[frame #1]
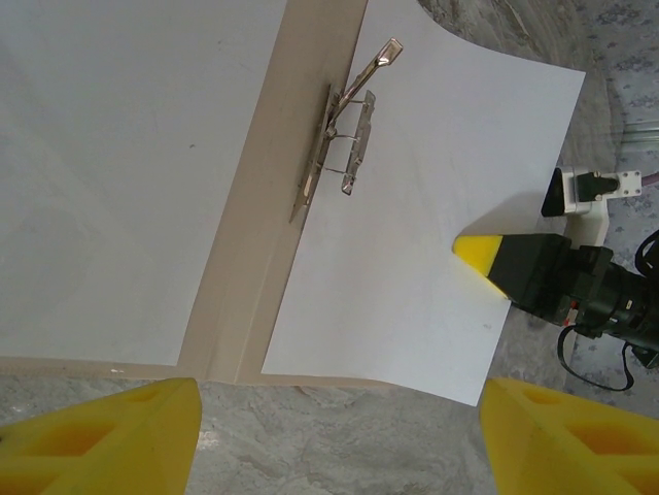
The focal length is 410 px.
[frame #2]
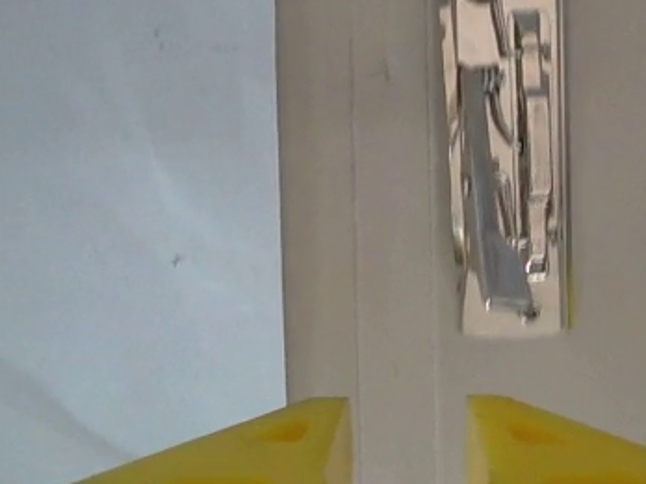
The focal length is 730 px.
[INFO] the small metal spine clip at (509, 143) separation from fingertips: 11.1 centimeters
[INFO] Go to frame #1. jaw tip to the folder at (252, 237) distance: 16.6 centimeters
